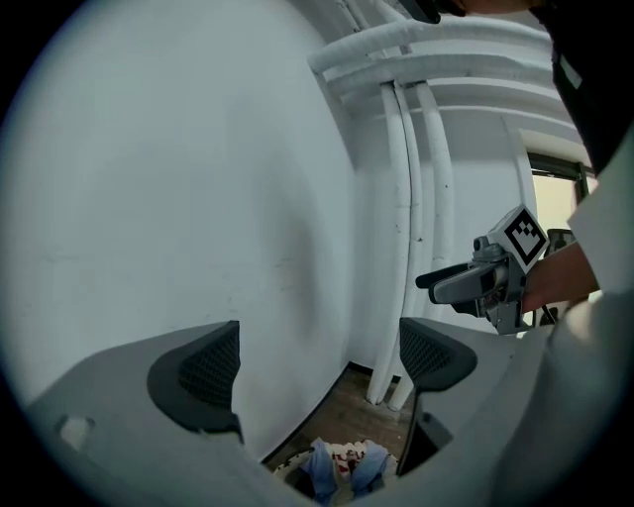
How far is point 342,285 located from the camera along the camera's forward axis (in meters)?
0.801

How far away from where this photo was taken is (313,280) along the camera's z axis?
576 millimetres

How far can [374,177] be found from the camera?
0.862 meters

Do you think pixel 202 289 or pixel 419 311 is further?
pixel 419 311

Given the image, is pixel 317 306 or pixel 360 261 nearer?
pixel 317 306

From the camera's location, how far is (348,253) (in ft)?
2.770

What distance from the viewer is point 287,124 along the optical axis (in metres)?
0.408

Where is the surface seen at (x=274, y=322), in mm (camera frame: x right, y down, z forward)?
(-139, 220, 413)

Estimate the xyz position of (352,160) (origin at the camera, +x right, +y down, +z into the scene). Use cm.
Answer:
(20.1, -57.1, 86.6)

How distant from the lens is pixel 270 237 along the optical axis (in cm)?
39.5

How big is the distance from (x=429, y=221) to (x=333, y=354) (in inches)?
35.82

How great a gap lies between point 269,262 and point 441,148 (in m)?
0.842

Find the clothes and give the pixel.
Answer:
(341, 467)

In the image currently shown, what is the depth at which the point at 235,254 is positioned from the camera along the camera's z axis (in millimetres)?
310

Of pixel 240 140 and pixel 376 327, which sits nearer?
pixel 240 140

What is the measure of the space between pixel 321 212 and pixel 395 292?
500 millimetres

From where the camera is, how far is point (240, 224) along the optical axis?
1.042ft

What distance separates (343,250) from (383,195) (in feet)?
1.411
